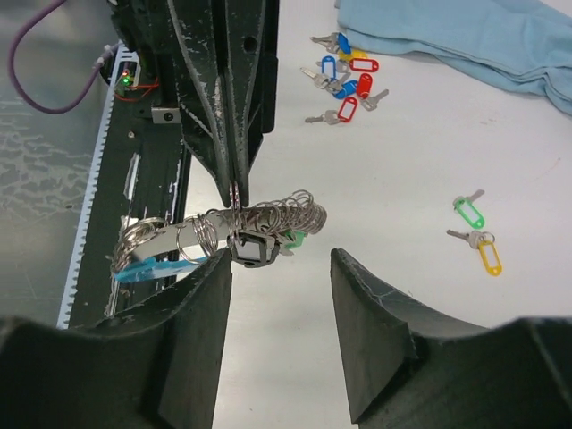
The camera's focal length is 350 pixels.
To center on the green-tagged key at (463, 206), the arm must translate right.
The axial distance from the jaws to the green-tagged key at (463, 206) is 0.240 m.
